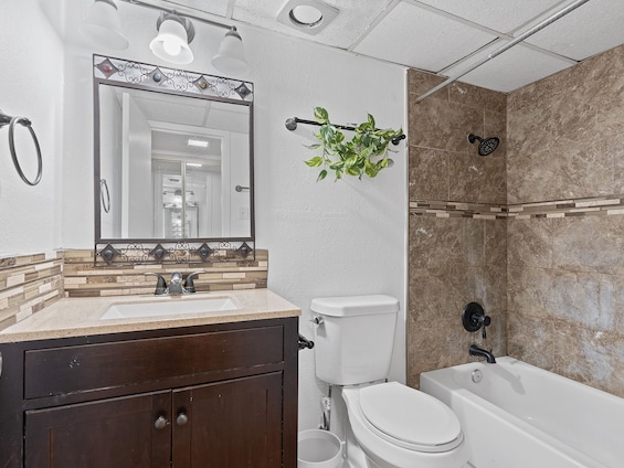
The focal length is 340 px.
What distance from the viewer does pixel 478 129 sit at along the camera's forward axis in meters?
2.28

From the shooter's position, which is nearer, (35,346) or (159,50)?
(35,346)

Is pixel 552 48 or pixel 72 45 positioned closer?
pixel 72 45

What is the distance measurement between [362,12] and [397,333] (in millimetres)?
1699

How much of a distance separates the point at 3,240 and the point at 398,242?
1.74 metres

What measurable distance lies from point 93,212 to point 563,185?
252 cm

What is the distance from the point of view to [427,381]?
77.9 inches

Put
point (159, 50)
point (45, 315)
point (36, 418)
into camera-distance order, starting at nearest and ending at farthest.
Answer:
point (36, 418), point (45, 315), point (159, 50)

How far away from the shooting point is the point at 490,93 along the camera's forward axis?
7.65 feet

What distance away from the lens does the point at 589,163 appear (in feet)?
6.24

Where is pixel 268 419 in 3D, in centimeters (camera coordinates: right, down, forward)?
(-15, 65, 121)

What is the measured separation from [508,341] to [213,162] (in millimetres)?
2249

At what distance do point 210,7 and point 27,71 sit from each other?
0.78 metres

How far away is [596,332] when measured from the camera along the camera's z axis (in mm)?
1848

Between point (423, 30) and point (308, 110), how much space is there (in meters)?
0.69

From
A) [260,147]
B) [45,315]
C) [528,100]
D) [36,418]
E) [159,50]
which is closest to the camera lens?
[36,418]

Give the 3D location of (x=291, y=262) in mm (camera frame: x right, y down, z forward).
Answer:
(-106, 148, 1808)

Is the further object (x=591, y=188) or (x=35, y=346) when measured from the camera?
(x=591, y=188)

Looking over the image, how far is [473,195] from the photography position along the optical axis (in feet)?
7.39

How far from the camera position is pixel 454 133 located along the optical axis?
219 centimetres

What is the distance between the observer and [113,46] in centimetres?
141

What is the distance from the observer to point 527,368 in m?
2.13

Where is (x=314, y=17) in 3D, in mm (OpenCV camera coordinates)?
(13, -1026, 1631)
